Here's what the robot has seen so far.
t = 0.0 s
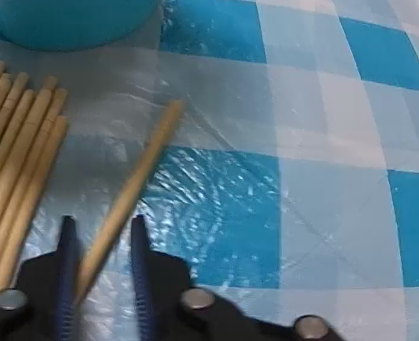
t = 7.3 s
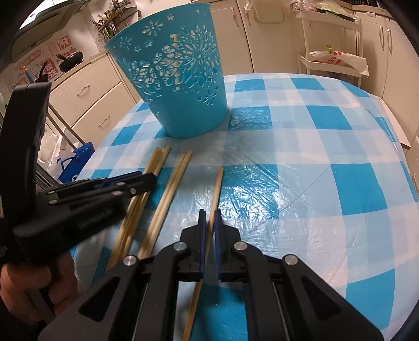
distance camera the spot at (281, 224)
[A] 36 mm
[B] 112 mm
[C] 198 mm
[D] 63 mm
B
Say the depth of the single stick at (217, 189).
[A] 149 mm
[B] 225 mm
A
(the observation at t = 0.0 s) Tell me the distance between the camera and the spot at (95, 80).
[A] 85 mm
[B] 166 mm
B
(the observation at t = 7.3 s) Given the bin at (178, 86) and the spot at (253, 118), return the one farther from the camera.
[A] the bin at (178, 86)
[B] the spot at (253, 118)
B
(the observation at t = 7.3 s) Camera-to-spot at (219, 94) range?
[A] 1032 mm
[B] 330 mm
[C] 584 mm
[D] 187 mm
D
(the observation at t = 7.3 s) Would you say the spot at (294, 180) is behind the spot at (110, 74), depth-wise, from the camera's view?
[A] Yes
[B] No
B
